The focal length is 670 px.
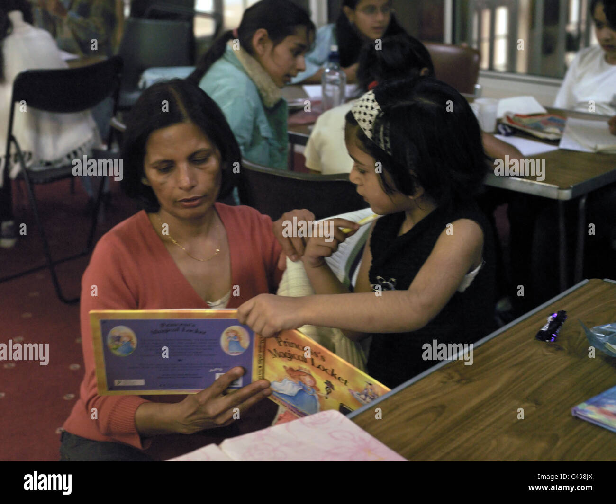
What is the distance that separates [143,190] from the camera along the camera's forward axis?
4.14 ft

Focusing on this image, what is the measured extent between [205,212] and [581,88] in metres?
2.31

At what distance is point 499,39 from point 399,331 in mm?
3933

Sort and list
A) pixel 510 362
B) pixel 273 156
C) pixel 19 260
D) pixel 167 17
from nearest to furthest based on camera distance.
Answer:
pixel 510 362 → pixel 273 156 → pixel 19 260 → pixel 167 17

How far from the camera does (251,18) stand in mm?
2246

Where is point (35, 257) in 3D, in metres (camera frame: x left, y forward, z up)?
(1.34, 3.29, -0.03)

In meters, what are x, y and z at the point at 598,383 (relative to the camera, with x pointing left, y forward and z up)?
(-0.38, 0.87, -0.17)

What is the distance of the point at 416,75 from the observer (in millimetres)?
1186

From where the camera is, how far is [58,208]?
397cm

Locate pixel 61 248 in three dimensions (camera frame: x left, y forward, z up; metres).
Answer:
(1.26, 3.40, 0.02)

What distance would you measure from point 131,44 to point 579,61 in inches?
115

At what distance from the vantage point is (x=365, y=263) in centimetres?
132

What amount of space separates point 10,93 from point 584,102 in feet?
8.26

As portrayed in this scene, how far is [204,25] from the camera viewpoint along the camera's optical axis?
5.40 metres

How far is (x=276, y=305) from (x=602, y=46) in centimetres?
236

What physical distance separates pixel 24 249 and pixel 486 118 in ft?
7.81

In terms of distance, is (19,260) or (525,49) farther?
(525,49)

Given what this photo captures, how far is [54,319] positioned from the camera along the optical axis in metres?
2.71

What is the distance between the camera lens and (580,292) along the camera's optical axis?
3.73 feet

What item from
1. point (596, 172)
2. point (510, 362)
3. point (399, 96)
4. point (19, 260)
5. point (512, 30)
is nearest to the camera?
point (510, 362)

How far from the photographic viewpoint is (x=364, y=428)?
794 mm

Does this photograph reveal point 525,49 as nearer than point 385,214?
No

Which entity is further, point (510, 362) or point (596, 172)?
point (596, 172)
